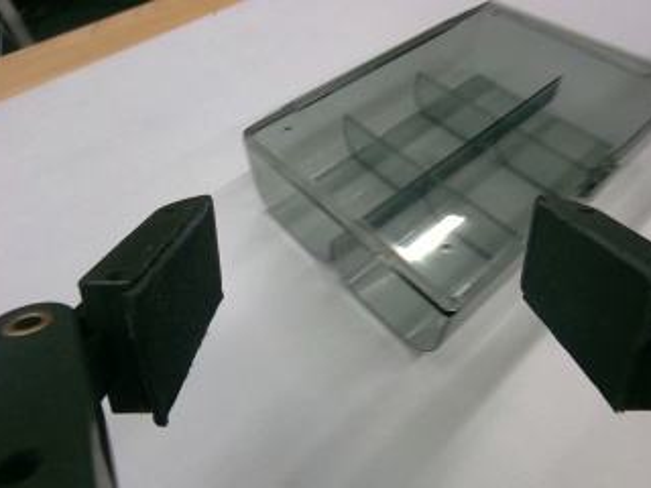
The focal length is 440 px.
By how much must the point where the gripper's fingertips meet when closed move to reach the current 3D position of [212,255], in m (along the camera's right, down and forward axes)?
(-0.041, 0.001, -0.006)

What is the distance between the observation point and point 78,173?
0.261 metres

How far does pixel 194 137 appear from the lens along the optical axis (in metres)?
0.276

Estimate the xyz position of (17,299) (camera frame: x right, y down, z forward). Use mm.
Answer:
(-145, 26, 212)

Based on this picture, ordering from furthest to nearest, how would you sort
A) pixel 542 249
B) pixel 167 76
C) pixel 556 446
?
pixel 167 76, pixel 556 446, pixel 542 249

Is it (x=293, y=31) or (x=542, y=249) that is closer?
(x=542, y=249)

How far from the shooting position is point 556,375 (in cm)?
17.8

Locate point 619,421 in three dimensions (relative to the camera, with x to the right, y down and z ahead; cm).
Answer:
(11.4, 6.9, 16.6)

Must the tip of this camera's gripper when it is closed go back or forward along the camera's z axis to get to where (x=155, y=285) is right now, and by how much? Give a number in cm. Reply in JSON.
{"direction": "back", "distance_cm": 3.2}

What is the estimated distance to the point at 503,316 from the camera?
19.5cm

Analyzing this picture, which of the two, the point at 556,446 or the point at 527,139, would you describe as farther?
the point at 527,139

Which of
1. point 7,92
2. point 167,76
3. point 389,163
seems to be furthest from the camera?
point 7,92

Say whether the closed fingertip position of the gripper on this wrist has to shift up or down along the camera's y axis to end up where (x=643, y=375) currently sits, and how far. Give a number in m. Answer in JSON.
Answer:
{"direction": "down", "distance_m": 0.021}

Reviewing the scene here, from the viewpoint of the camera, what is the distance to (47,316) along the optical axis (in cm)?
7.3

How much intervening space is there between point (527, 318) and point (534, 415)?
0.043 meters

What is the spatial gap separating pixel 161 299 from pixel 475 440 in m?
0.137

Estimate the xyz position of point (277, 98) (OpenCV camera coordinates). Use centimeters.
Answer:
(-3.2, -9.7, 29.6)

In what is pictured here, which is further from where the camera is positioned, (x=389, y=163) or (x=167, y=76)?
(x=167, y=76)

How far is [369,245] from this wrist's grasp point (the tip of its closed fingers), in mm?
53

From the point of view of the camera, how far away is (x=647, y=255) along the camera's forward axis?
76 mm

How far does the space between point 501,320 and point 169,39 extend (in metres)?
0.315

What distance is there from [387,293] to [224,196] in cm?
11.7

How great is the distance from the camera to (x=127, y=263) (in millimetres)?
78

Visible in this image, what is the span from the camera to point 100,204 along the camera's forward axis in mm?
247

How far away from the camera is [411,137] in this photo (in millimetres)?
266

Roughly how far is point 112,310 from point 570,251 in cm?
8.7
